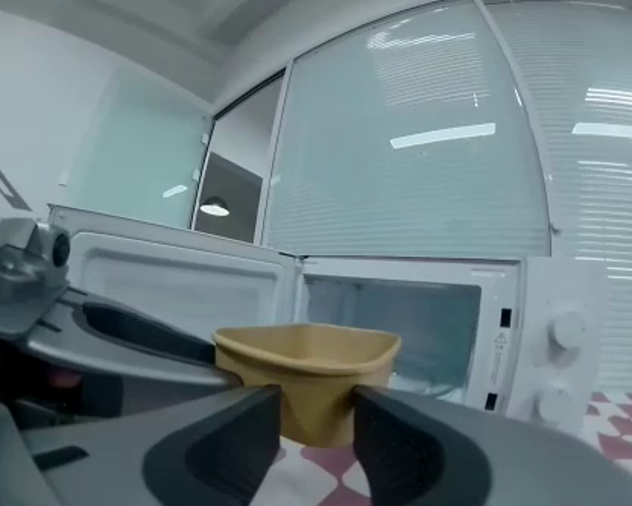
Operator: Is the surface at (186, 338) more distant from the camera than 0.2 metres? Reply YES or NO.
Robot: NO
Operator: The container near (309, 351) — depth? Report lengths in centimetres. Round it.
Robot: roughly 23 centimetres
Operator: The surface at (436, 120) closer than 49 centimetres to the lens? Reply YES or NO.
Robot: NO
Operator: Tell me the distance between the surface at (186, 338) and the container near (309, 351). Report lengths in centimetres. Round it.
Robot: roughly 13 centimetres
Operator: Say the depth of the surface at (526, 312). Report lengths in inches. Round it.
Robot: roughly 7 inches
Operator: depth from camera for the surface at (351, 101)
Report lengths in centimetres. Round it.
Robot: roughly 94 centimetres
